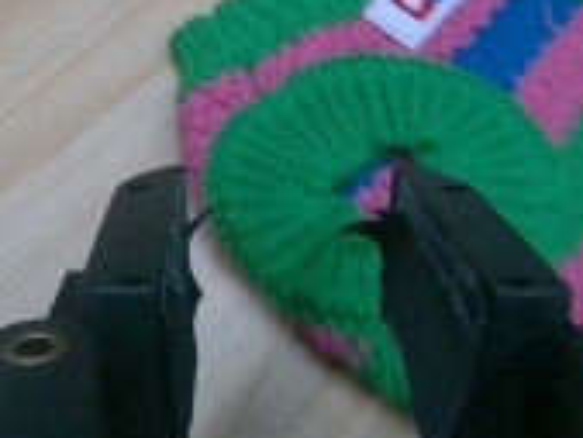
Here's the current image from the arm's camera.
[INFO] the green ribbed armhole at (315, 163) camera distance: 15 cm
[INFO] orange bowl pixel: can't see any orange bowl
